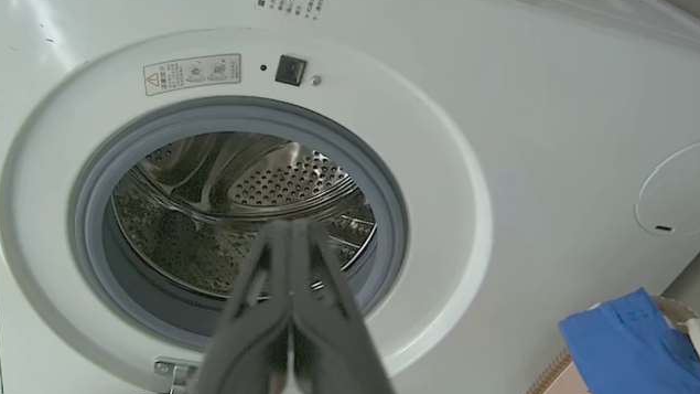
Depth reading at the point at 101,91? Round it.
approximately 17 inches

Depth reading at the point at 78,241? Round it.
approximately 20 inches

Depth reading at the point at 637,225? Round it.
approximately 22 inches

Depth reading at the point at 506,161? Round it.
approximately 20 inches

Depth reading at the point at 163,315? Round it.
approximately 24 inches

